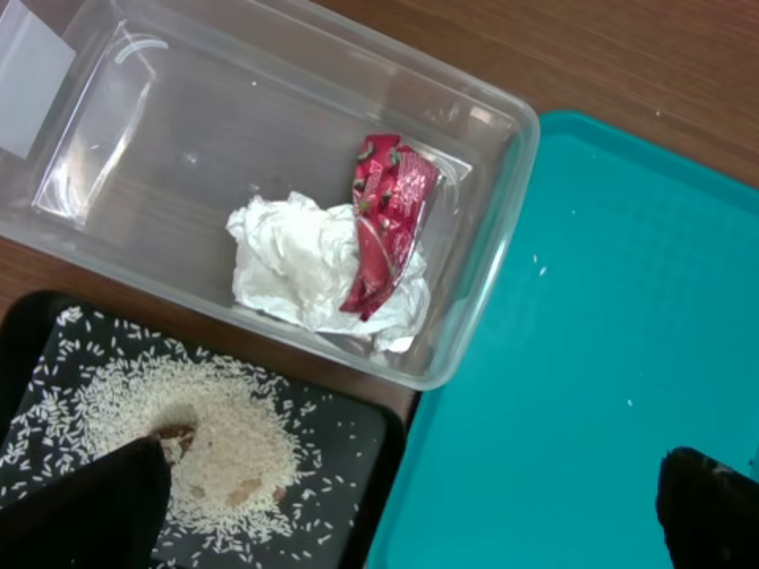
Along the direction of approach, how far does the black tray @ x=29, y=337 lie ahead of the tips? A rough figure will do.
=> About 9 inches along the axis.
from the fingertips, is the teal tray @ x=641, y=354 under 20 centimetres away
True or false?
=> False.
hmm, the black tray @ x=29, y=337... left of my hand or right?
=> That's left.
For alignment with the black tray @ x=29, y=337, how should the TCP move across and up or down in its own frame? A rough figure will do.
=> It's 11 inches left and 4 inches down.
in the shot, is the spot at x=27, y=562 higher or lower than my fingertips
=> In the shot, the spot at x=27, y=562 appears lower than the fingertips.
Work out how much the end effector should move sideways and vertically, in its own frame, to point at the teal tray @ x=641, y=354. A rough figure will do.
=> Move 7 inches right and 6 inches down.
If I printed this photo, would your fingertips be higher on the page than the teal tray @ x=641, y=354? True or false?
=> False.
